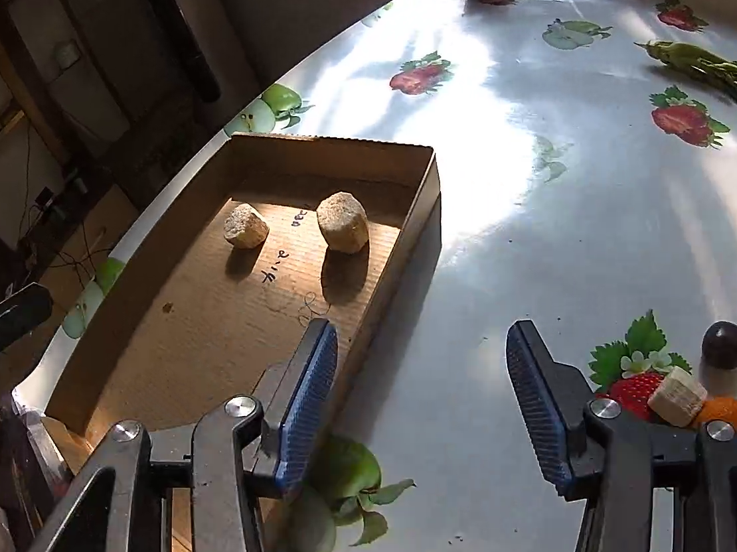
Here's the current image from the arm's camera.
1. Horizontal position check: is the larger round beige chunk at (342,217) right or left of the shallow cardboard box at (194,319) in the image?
right
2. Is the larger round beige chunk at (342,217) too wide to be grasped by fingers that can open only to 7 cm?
no
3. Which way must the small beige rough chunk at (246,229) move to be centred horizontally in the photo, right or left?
right
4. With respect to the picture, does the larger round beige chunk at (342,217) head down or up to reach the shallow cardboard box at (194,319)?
down
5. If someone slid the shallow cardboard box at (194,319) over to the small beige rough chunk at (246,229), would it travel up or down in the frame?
up
